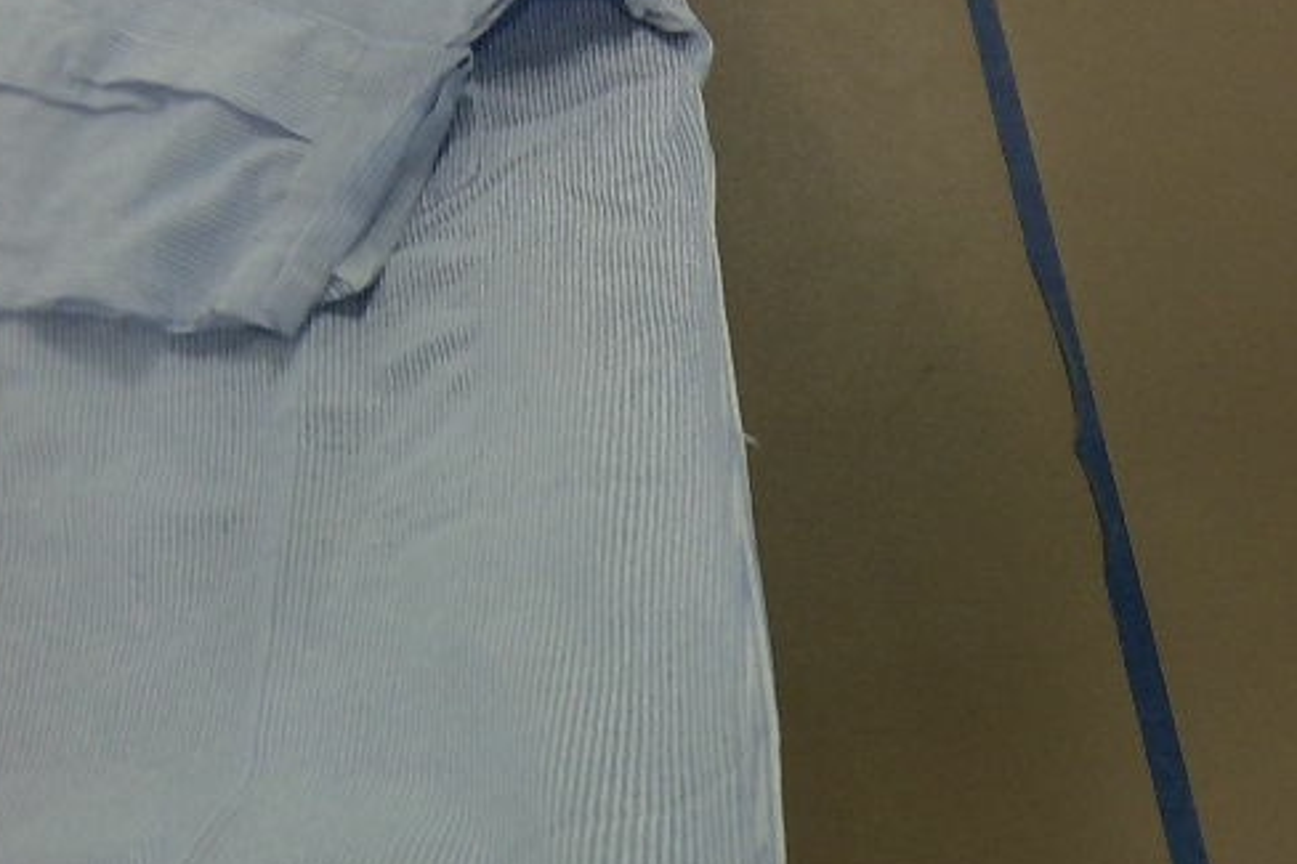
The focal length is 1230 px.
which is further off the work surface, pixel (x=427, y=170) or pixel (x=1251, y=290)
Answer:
Pixel (x=427, y=170) is higher.
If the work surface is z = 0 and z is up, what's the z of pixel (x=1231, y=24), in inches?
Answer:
It's 0.0 in up.
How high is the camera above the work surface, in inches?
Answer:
It's 14.2 in up.
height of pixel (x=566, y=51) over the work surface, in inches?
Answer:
Its height is 1.7 in.
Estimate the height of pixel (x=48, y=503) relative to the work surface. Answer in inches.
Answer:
Its height is 1.5 in.
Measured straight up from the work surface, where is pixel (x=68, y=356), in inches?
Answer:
Its height is 1.5 in.
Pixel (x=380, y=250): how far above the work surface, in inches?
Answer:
It's 1.6 in up.
